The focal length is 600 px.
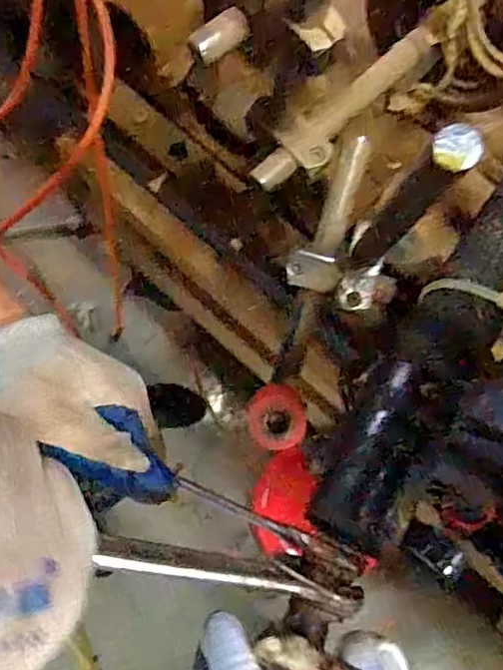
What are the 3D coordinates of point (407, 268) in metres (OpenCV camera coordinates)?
(0.132, -0.057, 0.526)

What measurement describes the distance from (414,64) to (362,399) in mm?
309

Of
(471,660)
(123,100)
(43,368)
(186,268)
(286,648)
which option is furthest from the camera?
(471,660)

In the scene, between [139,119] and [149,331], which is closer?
[139,119]

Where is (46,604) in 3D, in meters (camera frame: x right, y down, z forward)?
(-0.058, 0.076, 0.163)

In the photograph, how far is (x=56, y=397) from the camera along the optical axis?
0.29 meters

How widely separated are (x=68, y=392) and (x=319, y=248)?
308 mm

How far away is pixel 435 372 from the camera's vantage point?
1.741 ft

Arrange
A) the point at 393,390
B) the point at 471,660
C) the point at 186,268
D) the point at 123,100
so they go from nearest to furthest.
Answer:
the point at 393,390
the point at 123,100
the point at 186,268
the point at 471,660

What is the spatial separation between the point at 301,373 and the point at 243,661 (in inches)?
13.44

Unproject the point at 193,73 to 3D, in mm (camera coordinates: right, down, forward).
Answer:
(-69, -304, 694)

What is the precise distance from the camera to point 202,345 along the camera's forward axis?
1.40 meters

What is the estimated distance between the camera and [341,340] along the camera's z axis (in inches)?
21.64

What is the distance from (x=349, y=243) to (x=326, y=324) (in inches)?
2.92

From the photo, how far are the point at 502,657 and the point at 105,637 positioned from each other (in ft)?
2.73

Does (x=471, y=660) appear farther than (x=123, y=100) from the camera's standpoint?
Yes

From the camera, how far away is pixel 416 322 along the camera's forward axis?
0.53m

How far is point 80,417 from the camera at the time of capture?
290 mm

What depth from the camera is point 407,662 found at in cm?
129.6

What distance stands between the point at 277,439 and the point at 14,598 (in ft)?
1.23

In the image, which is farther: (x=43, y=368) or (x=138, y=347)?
(x=138, y=347)

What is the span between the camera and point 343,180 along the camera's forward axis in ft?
1.71

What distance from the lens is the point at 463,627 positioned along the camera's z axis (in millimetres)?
1326
